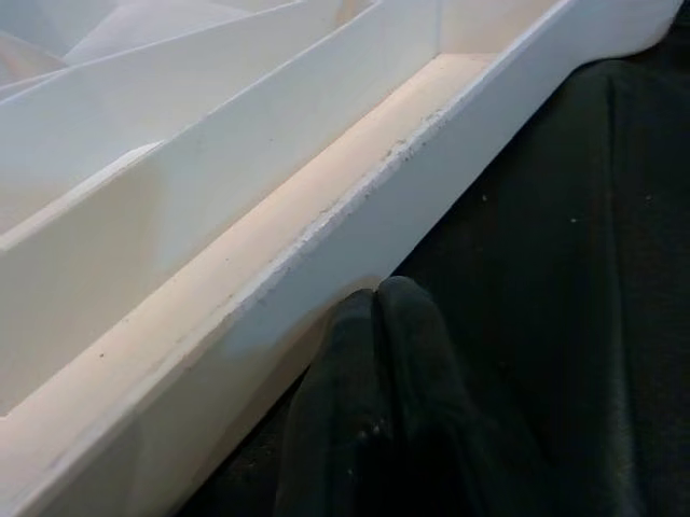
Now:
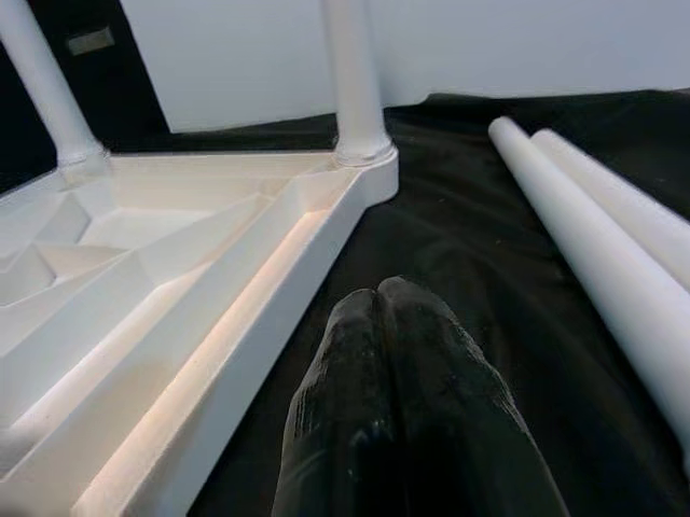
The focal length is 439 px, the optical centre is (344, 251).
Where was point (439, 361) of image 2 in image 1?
on the gripper
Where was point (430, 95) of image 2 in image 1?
out of view
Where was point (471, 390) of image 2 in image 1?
on the gripper
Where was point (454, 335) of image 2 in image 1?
on the gripper
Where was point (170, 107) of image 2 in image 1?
out of view
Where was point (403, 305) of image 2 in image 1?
on the gripper
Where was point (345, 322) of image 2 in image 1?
on the gripper
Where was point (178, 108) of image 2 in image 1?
out of view
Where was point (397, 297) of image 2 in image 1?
on the gripper
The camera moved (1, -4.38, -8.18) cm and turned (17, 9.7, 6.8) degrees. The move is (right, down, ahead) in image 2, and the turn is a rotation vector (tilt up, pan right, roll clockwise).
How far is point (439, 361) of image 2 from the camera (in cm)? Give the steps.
Match in image 1: it moves with the camera, so can't triangulate
Depth by eye ≈ 6.5 cm
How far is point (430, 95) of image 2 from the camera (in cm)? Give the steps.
Match in image 1: out of view, so can't triangulate
Depth by eye ≈ 55.5 cm
